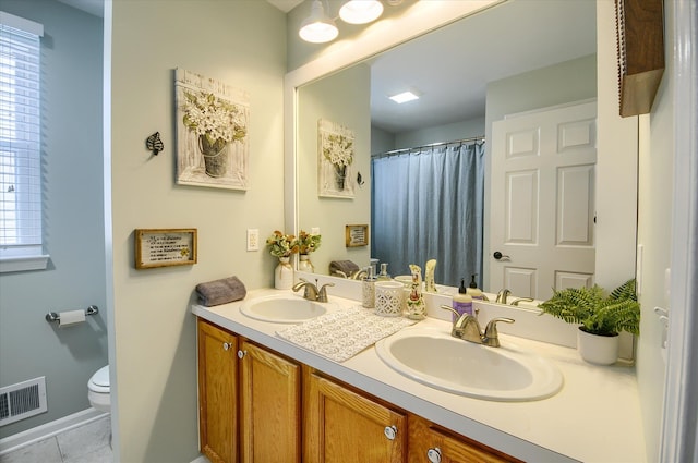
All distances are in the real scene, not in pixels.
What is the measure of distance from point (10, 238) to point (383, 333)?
214 cm

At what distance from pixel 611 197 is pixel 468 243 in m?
0.49

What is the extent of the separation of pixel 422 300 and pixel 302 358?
1.80ft

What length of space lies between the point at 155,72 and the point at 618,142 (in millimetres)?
1818

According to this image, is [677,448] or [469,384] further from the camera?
[469,384]

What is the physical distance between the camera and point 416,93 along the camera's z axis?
1513mm

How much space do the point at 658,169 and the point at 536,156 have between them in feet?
1.90

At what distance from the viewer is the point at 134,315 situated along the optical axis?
1.41 meters

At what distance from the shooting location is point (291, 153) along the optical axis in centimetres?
193

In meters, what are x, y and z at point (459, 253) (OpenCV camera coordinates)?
(0.47, 0.09, 1.33)

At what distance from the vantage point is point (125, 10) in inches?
52.9

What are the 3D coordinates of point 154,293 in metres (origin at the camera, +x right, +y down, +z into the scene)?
(-0.90, 0.29, 1.46)

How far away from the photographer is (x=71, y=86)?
1.93 metres

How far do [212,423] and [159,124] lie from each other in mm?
1459

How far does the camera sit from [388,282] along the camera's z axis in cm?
144

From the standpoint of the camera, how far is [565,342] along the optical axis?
1051mm

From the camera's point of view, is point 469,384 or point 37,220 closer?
point 469,384

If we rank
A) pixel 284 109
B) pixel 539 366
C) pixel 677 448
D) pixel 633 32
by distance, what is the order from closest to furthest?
pixel 677 448
pixel 633 32
pixel 539 366
pixel 284 109

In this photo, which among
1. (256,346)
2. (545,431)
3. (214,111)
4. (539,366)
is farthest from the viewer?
(214,111)

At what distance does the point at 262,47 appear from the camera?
6.02 ft

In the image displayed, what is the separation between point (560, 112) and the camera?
1074mm

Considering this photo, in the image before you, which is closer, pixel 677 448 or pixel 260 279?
pixel 677 448

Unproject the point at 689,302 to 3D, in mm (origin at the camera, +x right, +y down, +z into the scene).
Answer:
(342, 71, 317)
